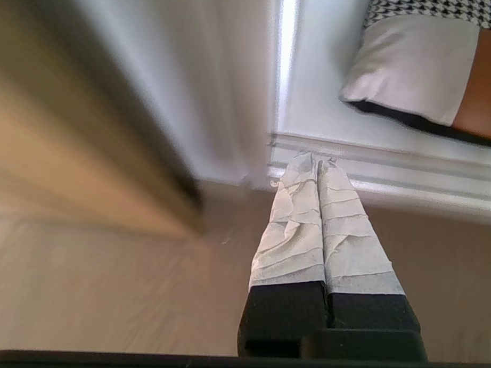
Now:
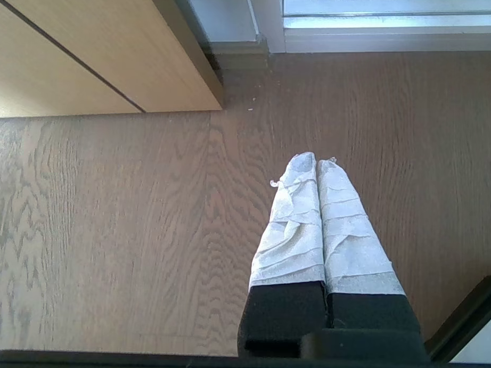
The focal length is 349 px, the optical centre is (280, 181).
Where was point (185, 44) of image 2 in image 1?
[171, 208]
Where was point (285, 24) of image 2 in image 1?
[269, 173]
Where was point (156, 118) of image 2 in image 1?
[132, 234]
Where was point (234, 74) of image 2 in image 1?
[216, 201]
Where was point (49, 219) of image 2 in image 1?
out of view
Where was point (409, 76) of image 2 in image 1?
[377, 230]
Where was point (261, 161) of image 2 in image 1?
[227, 294]
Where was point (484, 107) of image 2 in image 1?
[442, 271]
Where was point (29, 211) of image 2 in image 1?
out of view
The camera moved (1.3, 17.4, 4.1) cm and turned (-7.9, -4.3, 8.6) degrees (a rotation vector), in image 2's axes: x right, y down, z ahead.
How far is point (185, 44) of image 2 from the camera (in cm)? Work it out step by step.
Same point in image 1: (171, 208)
Lens distortion: small
With the camera's turn undone = (171, 208) rotated by (7.9, 4.3, -8.6) degrees = (201, 174)
Parallax in y = 174 - 44 = 130 px
Pixels from centre = 174 - 181 = -7 px
Depth = (focal length · move down - pixels from centre · move ahead) / parallax = (349 · 17.4 - (-7) · 4.1) / 130 = (6072.6 - (-28.7)) / 130 = 6101.3 / 130 = 46.9 cm
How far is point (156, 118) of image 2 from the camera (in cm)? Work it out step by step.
Same point in image 1: (132, 234)
Lens distortion: small
With the camera's turn undone = (132, 234) rotated by (7.9, 4.3, -8.6) degrees = (169, 203)
Parallax in y = 203 - 118 = 85 px
Pixels from centre = 203 - 181 = 22 px
Depth = (focal length · move down - pixels from centre · move ahead) / parallax = (349 · 17.4 - 22 · 4.1) / 85 = (6072.6 - 90.2) / 85 = 5982.4 / 85 = 70.4 cm
